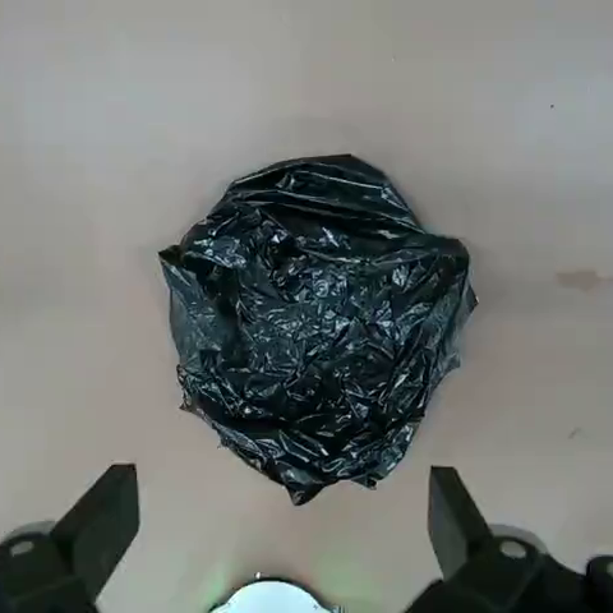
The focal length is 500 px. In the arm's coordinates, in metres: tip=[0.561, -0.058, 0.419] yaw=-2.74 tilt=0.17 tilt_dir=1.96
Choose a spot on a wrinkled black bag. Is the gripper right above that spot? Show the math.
Wrinkled black bag: at (319, 309)
Where the gripper would land: (311, 253)
Offset right in the picture ≈ 0.008 m
Offset up in the picture ≈ -0.069 m
Picture right, in the arm's axes = (cos(yaw), sin(yaw)) = (cos(-2.74), sin(-2.74)) = (-0.920, -0.391)
Picture up, in the arm's axes = (-sin(yaw), cos(yaw)) = (0.391, -0.920)
Move = offset right × picture right + offset up × picture up = 0.008 × (-0.920, -0.391) + (-0.069) × (0.391, -0.920) = (-0.034, 0.060) m
New position = tip + move = (0.561, -0.058) + (-0.034, 0.060) = (0.527, 0.002) m
Distance to move = √((-0.034)² + 0.060²) = 0.069 m
Lined up (within 0.02 m)? 0.069 ≥ 0.02, so no
